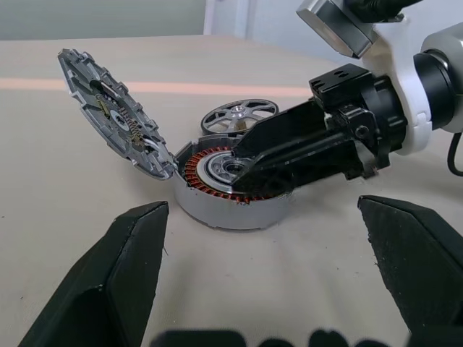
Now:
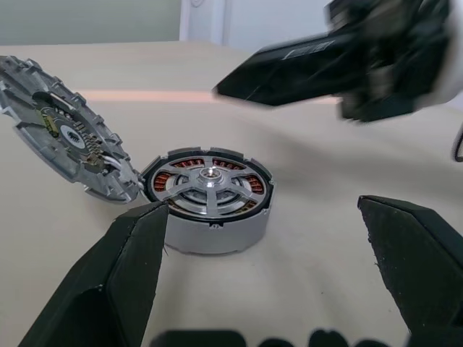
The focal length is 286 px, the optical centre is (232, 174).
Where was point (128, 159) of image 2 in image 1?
[164, 142]
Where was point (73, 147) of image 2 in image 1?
[120, 128]
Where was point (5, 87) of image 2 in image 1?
[72, 75]
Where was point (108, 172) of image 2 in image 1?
[148, 152]
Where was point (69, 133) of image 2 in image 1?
[116, 116]
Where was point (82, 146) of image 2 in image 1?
[127, 128]
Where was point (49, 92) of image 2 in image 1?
[100, 81]
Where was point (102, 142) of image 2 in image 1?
[142, 126]
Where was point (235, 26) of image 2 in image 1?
[259, 20]
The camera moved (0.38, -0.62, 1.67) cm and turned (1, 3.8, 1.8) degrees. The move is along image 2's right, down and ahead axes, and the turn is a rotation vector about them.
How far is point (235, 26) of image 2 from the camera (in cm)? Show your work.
Same point in image 1: (259, 20)
Lens distortion: small
Without the rotation = (259, 20) rotated by (-1, -3.8, -1.8) degrees = (235, 26)
Disparity in x = 235 − 235 = 0 px, too small to triangulate
Depth ≈ 100.7 cm
